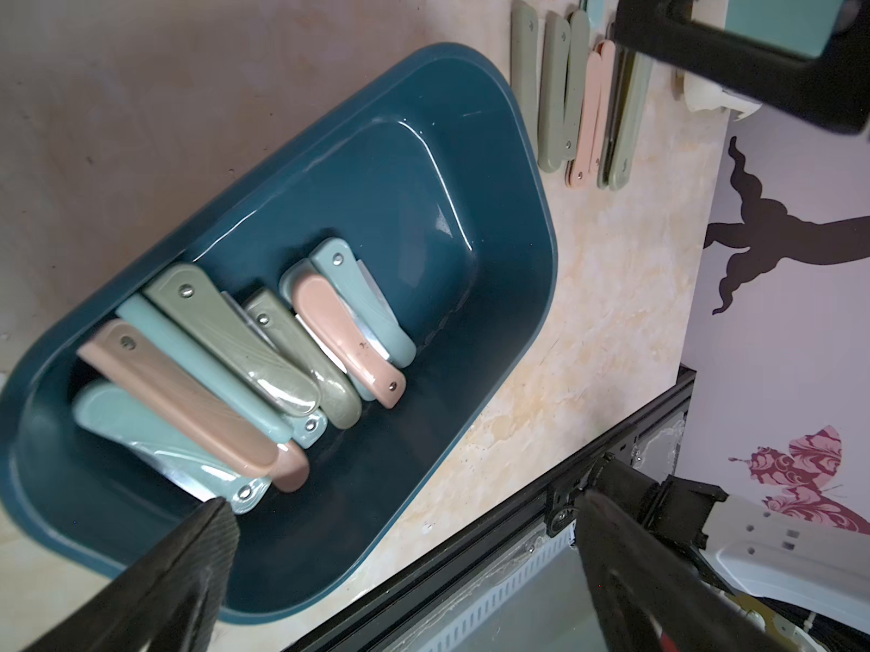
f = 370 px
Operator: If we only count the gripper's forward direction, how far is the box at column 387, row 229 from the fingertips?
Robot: 6.2 in
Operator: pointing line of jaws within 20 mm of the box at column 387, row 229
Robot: nope
